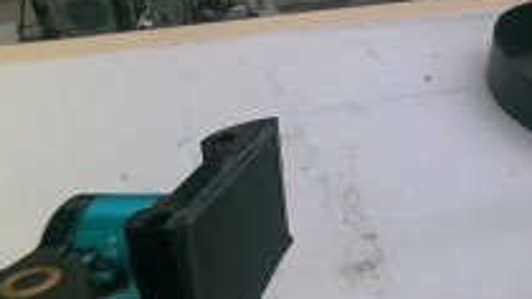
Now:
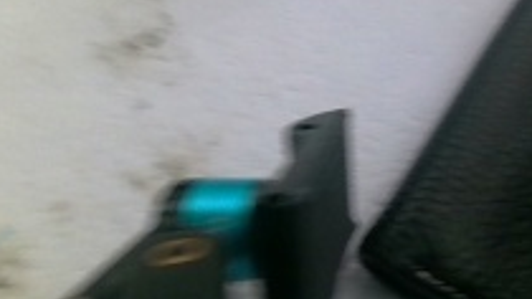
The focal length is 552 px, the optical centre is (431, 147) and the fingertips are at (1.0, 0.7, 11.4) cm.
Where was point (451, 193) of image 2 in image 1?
out of view
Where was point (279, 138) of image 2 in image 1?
out of view
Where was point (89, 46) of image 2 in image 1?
[336, 265]
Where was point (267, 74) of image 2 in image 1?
[437, 297]
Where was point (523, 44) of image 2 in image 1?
out of view
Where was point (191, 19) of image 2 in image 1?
[393, 255]
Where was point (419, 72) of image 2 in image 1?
out of view
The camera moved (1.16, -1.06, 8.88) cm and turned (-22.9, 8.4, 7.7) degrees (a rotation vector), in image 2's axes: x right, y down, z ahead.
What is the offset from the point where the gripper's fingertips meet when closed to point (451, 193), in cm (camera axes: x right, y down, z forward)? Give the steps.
Same point in image 1: out of view, so can't triangulate
Depth by eye: about 11.8 cm
Right of the camera = (x - centre x) * depth / focal length = (451 - 431) * 11.8 / 552 = 0.4 cm
Down from the camera = (y - centre y) * depth / focal length = (193 - 147) * 11.8 / 552 = 1.0 cm
From the fingertips = (right, down, depth) - fingertips = (0.4, 1.0, 11.8) - (1.0, 0.7, 11.4) = (-0.6, 0.3, 0.4) cm
Would the fingertips close on that exact spot? yes
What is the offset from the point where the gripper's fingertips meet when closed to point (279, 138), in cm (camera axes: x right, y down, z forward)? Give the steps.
Same point in image 1: out of view, so can't triangulate
Depth by eye: about 12.5 cm
Right of the camera = (x - centre x) * depth / focal length = (279 - 431) * 12.5 / 552 = -3.4 cm
Down from the camera = (y - centre y) * depth / focal length = (138 - 147) * 12.5 / 552 = -0.2 cm
From the fingertips = (right, down, depth) - fingertips = (-3.4, -0.2, 12.5) - (1.0, 0.7, 11.4) = (-4.4, -0.9, 1.1) cm
Would the fingertips close on that exact spot? maybe
